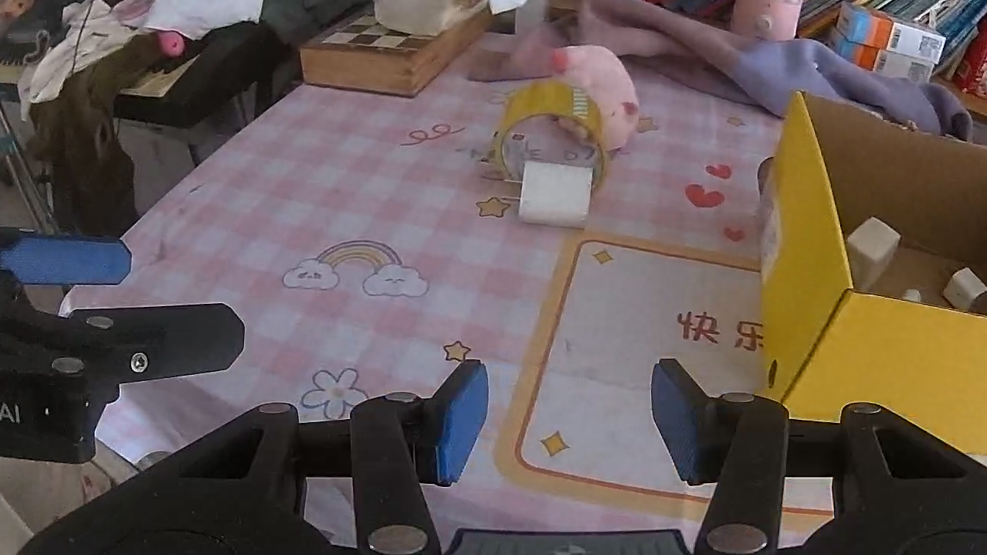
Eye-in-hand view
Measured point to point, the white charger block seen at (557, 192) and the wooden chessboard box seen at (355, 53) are 305 millimeters apart.
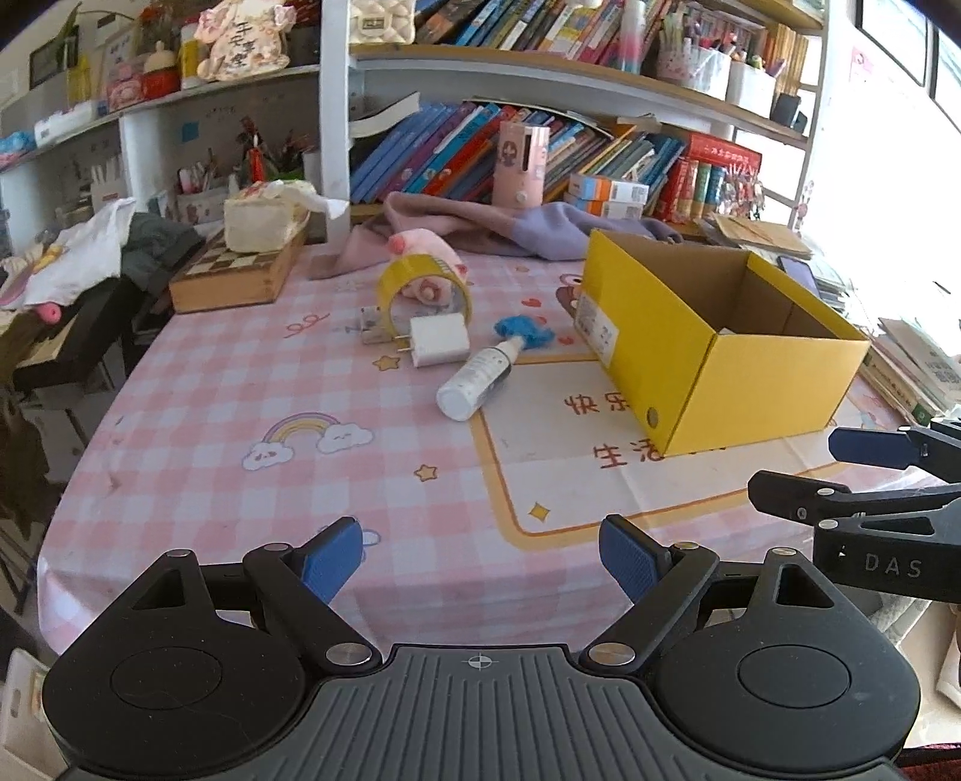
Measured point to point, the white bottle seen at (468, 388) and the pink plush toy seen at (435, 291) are 134 millimeters apart.
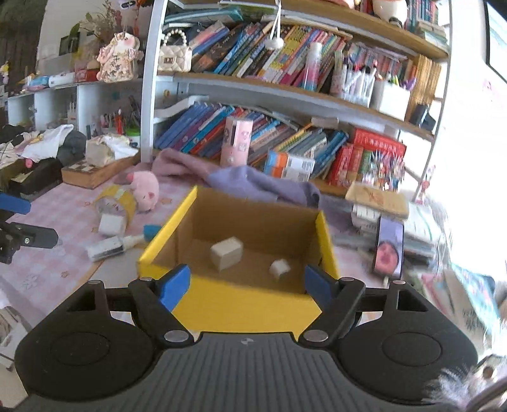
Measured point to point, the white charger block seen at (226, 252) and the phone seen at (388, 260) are 353 millimeters apart.
